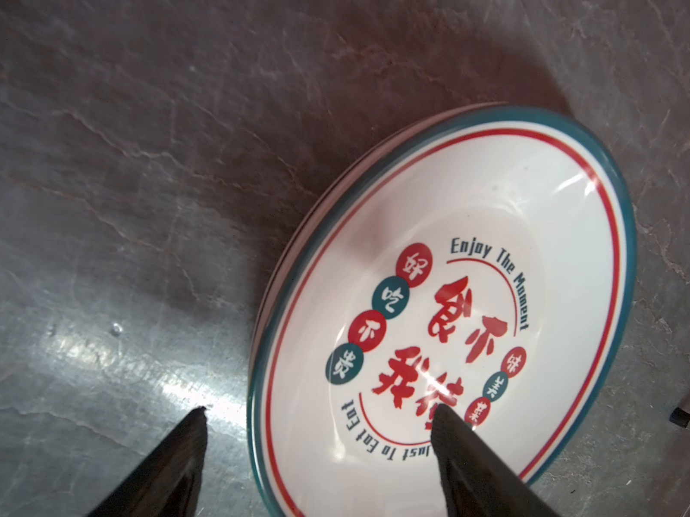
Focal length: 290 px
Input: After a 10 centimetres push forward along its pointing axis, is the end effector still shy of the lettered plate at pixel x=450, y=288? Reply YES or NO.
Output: NO
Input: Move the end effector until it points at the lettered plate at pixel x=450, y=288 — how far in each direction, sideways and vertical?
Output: right by 6.1 centimetres; up by 1.5 centimetres
